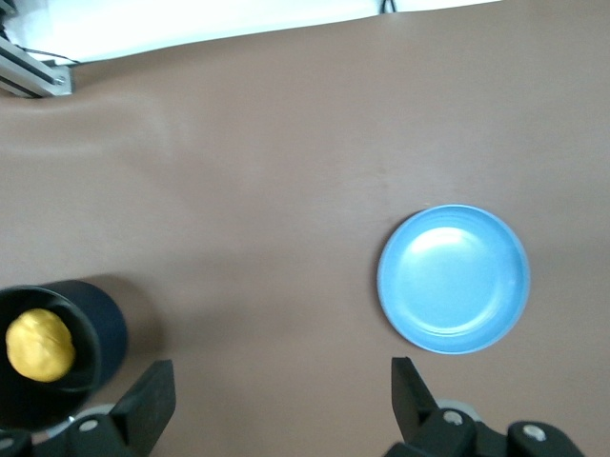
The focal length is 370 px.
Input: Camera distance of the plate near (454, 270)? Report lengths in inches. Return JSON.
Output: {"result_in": 19.5}
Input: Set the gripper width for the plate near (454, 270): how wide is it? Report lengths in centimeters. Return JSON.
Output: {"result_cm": 19.8}
